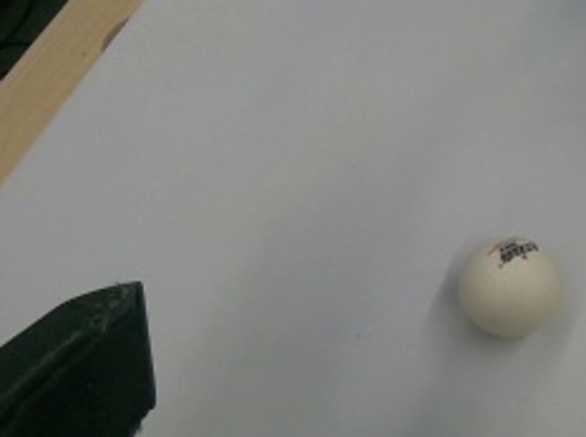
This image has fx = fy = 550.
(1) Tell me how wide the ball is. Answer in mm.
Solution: It's about 39 mm across.
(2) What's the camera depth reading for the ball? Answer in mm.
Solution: I'd say 206 mm.
